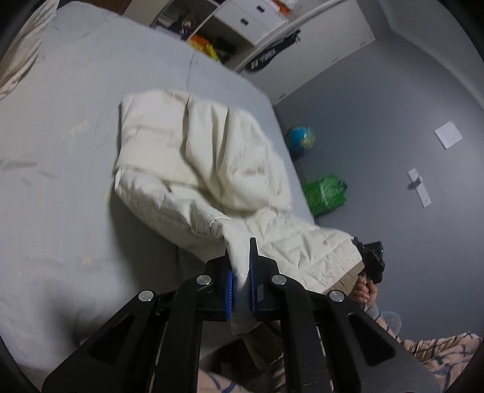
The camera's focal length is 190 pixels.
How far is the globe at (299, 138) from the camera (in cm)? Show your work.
True size ≈ 27.7 cm
Edge pixels: (294, 126), (306, 152)
Apparent size = sqrt((306 - 294)^2 + (152 - 126)^2) = 29 px
Distance from the camera = focal length * true size / apparent size = 190 * 27.7 / 29 = 181.5 cm
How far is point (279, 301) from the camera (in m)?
0.069
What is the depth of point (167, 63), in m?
0.526
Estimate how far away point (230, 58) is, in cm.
152.1
